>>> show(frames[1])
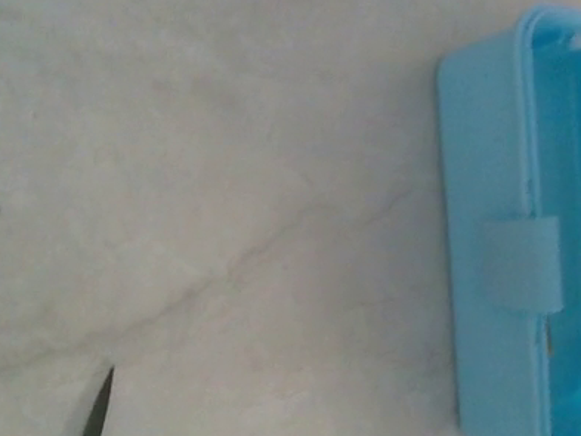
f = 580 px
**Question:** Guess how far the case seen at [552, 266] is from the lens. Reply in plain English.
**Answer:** 285 millimetres or so.

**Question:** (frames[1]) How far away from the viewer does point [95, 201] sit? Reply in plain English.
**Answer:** About 259 millimetres.

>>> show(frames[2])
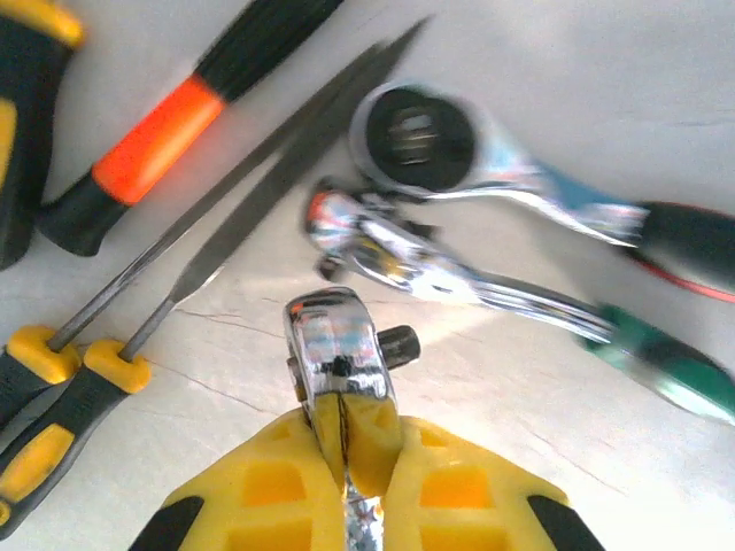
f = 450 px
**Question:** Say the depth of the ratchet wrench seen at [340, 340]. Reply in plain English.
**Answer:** Estimated at 82 millimetres.

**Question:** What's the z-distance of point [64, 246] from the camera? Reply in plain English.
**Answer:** 102 millimetres, roughly.

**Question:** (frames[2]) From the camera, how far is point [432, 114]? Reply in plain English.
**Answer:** Around 100 millimetres.

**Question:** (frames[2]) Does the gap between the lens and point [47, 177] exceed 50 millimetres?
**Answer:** Yes

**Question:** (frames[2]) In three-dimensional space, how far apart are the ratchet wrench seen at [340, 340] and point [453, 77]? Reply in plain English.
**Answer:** Looks like 76 millimetres.

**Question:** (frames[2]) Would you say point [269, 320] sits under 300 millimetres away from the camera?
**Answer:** Yes

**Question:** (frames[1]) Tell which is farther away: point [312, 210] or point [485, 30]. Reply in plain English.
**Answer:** Looks like point [485, 30].

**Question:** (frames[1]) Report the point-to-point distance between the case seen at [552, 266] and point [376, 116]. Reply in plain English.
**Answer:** That's roughly 128 millimetres.

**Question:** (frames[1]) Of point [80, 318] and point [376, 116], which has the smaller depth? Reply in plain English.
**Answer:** Point [80, 318], it seems.

